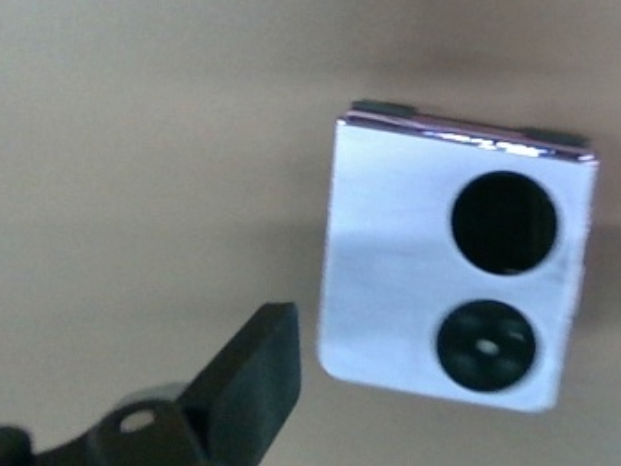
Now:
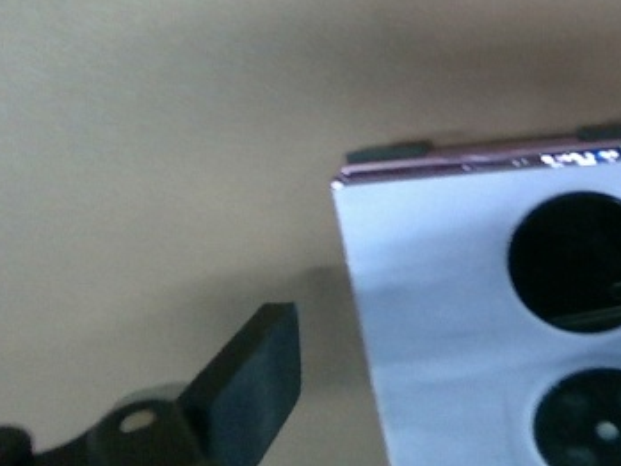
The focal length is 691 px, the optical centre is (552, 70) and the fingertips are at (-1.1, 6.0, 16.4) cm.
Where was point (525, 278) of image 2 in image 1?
[459, 224]
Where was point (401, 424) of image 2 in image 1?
[338, 308]
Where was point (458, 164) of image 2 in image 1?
[433, 131]
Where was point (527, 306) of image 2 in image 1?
[455, 245]
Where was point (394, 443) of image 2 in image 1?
[328, 320]
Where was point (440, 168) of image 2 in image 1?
[419, 130]
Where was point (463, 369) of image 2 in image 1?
[396, 278]
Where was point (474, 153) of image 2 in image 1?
[446, 126]
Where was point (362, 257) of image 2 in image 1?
[345, 179]
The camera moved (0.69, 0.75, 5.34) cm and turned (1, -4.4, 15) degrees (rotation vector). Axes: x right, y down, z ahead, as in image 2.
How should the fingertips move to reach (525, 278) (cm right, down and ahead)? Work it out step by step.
Same point in image 1: (459, 224)
Lens distortion: small
With the camera's turn undone = (459, 224) rotated by (-1, 4.4, -15) degrees = (556, 248)
Disparity in x = 556 - 525 = 31 px
Pixels from centre = 556 - 552 = 4 px
Depth = (focal length * move right - pixels from centre * move ahead) / disparity = (691 * 0.69 - 4 * 5.34) / 31 = (476.79 - 21.36) / 31 = 455.43 / 31 = 14.7 cm
Right of the camera = (x - centre x) * depth / focal length = (525 - 552) * 14.7 / 691 = -0.6 cm
Down from the camera = (y - centre y) * depth / focal length = (278 - 70) * 14.7 / 691 = 4.4 cm
From the fingertips = (right, down, depth) - fingertips = (-0.6, 4.4, 14.7) - (-1.1, 6.0, 16.4) = (0.5, -1.6, -1.7) cm
Would the fingertips close on that exact spot? maybe
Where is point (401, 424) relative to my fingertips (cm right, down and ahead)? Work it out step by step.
Same point in image 1: (338, 308)
Lens distortion: small
With the camera's turn undone = (338, 308) rotated by (-1, 4.4, -15) degrees = (462, 357)
Disparity in y = 357 - 424 = -67 px
Pixels from centre = 357 - 70 = 287 px
Depth = (focal length * move down - pixels from centre * move ahead) / disparity = (691 * 0.75 - 287 * 5.34) / (-67) = (518.25 - 1532.58) / (-67) = -1014.33 / (-67) = 15.1 cm
Right of the camera = (x - centre x) * depth / focal length = (401 - 552) * 15.1 / 691 = -3.3 cm
Down from the camera = (y - centre y) * depth / focal length = (424 - 70) * 15.1 / 691 = 7.7 cm
From the fingertips = (right, down, depth) - fingertips = (-3.3, 7.7, 15.1) - (-1.1, 6.0, 16.4) = (-2.2, 1.7, -1.3) cm
Would the fingertips close on that exact spot? maybe
